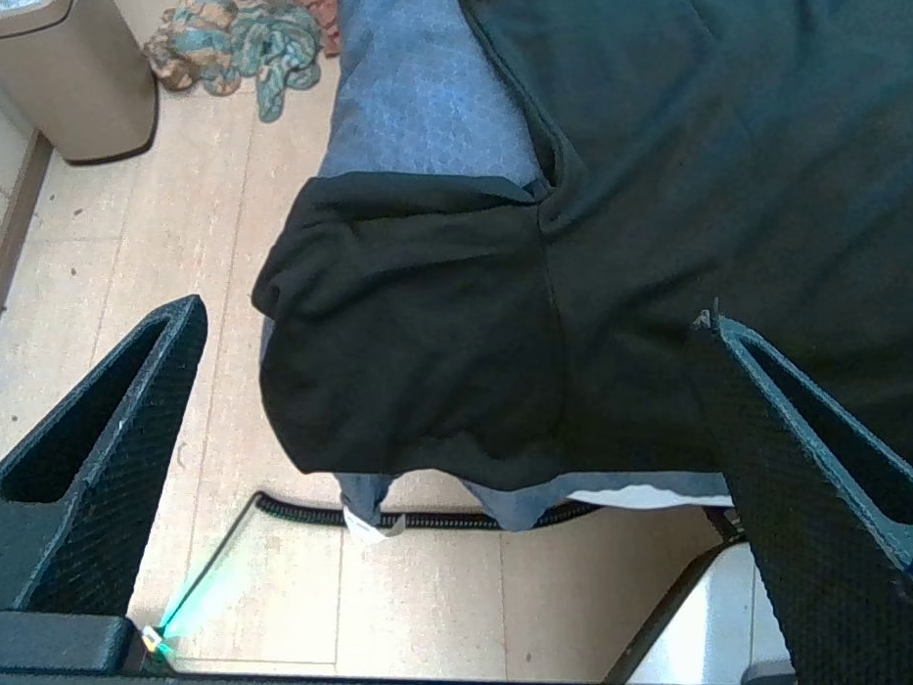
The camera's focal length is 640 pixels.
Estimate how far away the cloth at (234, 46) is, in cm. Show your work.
True size ≈ 31.9 cm
Edge pixels: (161, 21), (319, 76)
Size in pixels = sqrt((319 - 161)^2 + (76 - 21)^2) = 167 px
Depth = focal length * true size / size in pixels = 640 * 31.9 / 167 = 122.3 cm
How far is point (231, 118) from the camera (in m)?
1.172
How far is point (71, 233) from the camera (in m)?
1.109
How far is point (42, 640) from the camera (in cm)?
6.3
